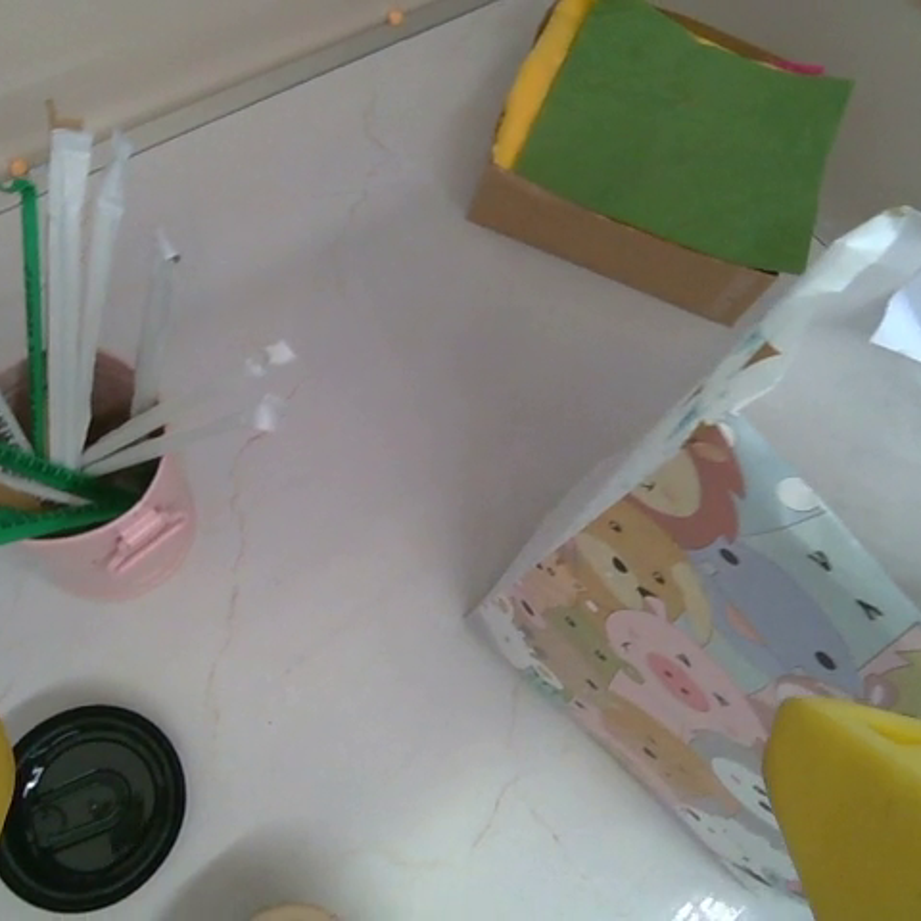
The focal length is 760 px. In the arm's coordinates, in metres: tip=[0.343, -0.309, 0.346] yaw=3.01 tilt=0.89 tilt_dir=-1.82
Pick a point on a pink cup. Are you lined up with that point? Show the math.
Pink cup: at (119, 534)
Where the gripper would land, going straight down: (302, 790)
Offset right in the picture ≈ -0.084 m
Offset up in the picture ≈ 0.100 m
Picture right, in the arm's axes = (cos(yaw), sin(yaw)) = (cos(3.01), sin(3.01)) = (-0.991, 0.131)
Picture up, in the arm's axes = (-sin(yaw), cos(yaw)) = (-0.131, -0.991)
Move = offset right * picture right + offset up * picture up = -0.084 * (-0.991, 0.131) + 0.100 * (-0.131, -0.991) = (0.070, -0.110) m
Target = tip + move = (0.343, -0.309) + (0.070, -0.110) = (0.413, -0.419) m
Length of the move = sqrt(0.070^2 + (-0.110)^2) = 0.130 m
Lined up (within 0.02 m)? 0.130 >= 0.02, so no
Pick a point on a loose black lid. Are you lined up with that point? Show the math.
Loose black lid: at (89, 806)
Where the gripper would land, going straight down: (302, 790)
Offset right in the picture ≈ -0.104 m
Offset up in the picture ≈ -0.008 m
Picture right, in the arm's axes = (cos(yaw), sin(yaw)) = (cos(3.01), sin(3.01)) = (-0.991, 0.131)
Picture up, in the arm's axes = (-sin(yaw), cos(yaw)) = (-0.131, -0.991)
Move = offset right * picture right + offset up * picture up = -0.104 * (-0.991, 0.131) + (-0.008) * (-0.131, -0.991) = (0.104, -0.006) m
Target = tip + move = (0.343, -0.309) + (0.104, -0.006) = (0.447, -0.315) m
Length of the move = sqrt(0.104^2 + (-0.006)^2) = 0.104 m
Lined up (within 0.02 m)? 0.104 >= 0.02, so no
